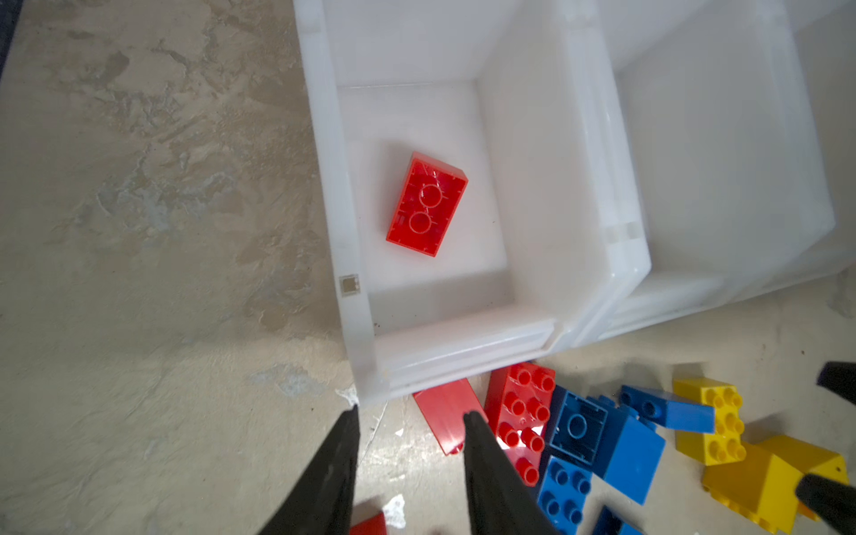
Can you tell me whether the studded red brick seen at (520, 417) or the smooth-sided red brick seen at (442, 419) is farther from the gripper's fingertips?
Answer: studded red brick
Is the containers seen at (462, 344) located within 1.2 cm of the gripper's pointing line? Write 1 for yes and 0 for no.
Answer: 0
